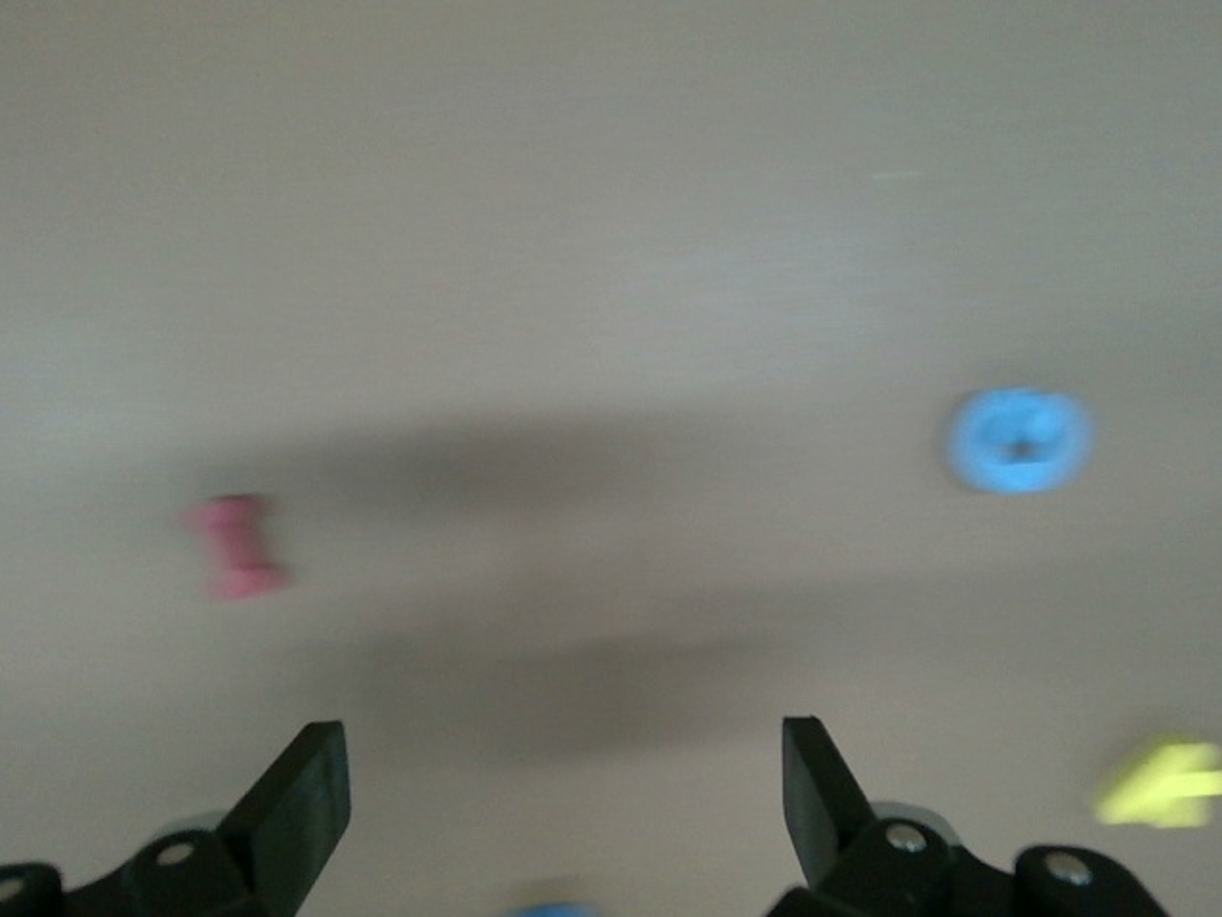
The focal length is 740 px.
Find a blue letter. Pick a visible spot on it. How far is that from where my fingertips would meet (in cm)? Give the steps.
Where the fingertips would meet: at (566, 730), depth ≈ 16.4 cm
Blue letter: at (1020, 442), depth ≈ 22.3 cm
Ahead = object depth - fingertip depth = 22.3 - 16.4 = 5.9 cm
Right of the fingertips ≈ 13.4 cm
Down from the fingertips ≈ -6.6 cm
Straight-line distance = √(ahead² + right² + down²) = √(5.9² + 13.4² + (-6.6)²) = 16.1 cm
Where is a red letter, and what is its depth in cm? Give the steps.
Location: (233, 547)
Edge pixels: (220, 497), (251, 595)
Apparent size = √((251 - 220)² + (595 - 497)²) = 103 px
Actual size ≈ 3.3 cm
Depth = focal length × actual size / apparent size = 740 × 3.3 / 103 = 23.7 cm
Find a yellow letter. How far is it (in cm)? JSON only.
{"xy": [1165, 786], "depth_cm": 23.2}
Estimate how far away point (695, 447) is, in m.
0.23
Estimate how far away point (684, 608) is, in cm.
23.4
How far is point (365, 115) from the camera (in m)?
0.22
